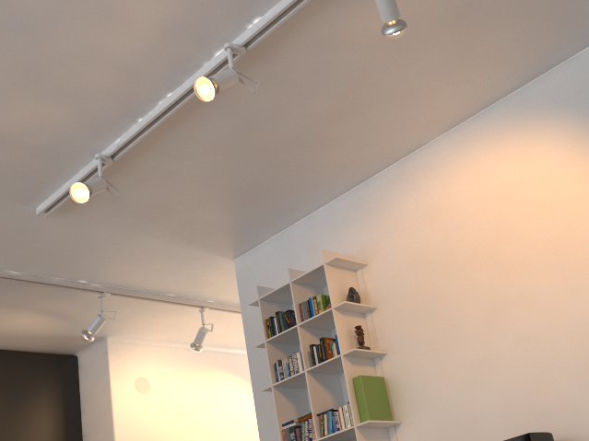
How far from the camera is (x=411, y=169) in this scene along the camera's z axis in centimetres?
388

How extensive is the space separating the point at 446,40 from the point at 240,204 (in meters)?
1.43

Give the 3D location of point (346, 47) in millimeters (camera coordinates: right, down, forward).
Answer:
(195, -649, 3076)

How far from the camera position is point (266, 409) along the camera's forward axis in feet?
14.0

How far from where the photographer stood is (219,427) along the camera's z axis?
5.86 m

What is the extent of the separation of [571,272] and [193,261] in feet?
7.27

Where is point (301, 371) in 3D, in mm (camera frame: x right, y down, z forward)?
(35, 720, 3863)

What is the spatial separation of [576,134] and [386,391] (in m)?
1.41

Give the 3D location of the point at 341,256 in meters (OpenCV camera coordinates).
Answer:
(0.23, 0.18, 3.97)

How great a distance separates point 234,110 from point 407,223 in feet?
3.37

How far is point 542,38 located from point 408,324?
1380mm

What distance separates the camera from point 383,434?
11.9 ft

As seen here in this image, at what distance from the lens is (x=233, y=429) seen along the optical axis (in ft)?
19.5

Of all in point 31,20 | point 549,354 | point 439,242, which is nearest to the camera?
point 31,20

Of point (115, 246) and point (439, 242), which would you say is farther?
point (115, 246)

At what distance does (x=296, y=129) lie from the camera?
11.6 ft

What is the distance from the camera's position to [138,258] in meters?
4.48

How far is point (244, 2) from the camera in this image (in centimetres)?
277

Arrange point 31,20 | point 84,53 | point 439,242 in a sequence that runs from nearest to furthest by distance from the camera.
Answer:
point 31,20
point 84,53
point 439,242

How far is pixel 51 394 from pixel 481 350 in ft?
10.7

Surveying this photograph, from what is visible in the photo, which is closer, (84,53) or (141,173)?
(84,53)

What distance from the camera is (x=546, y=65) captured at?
11.1ft

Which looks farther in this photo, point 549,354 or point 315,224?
point 315,224
